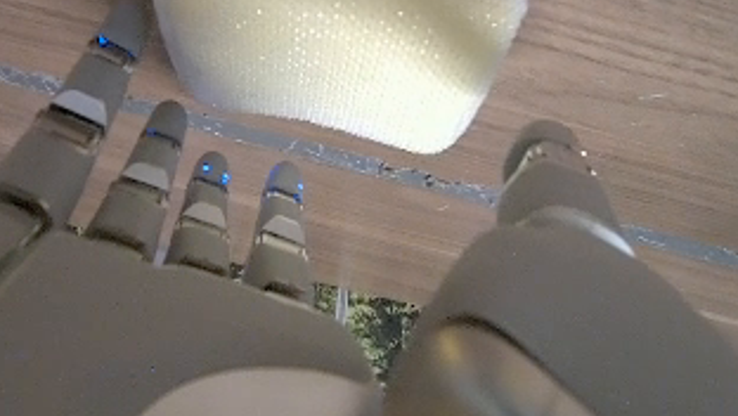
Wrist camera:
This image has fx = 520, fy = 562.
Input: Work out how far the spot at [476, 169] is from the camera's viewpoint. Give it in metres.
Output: 0.270
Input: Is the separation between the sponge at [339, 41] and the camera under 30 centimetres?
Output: Yes.
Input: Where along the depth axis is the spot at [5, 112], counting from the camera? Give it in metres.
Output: 0.262
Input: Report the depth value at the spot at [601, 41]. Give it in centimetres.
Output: 17.8
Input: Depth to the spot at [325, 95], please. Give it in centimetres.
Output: 17.3
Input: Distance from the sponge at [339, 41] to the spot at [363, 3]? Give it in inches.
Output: 0.5
